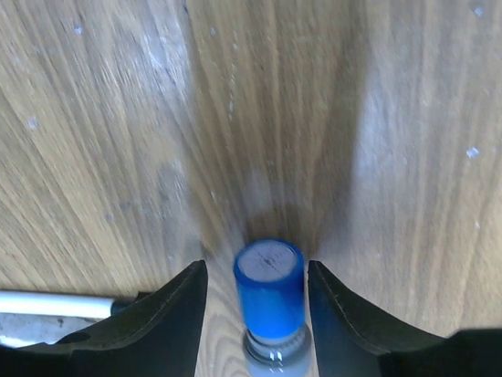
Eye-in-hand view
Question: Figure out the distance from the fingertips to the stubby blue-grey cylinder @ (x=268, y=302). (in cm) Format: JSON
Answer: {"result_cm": 2.2}

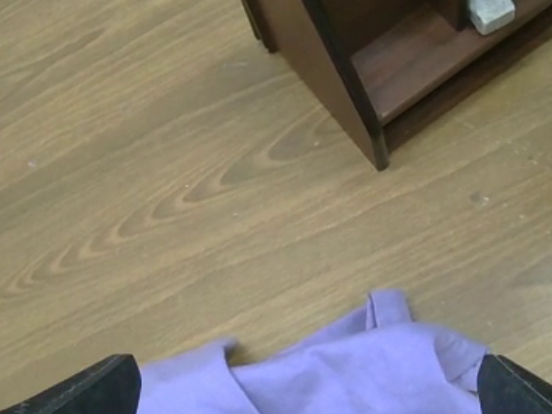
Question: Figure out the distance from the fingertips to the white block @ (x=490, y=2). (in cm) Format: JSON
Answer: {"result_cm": 27.1}

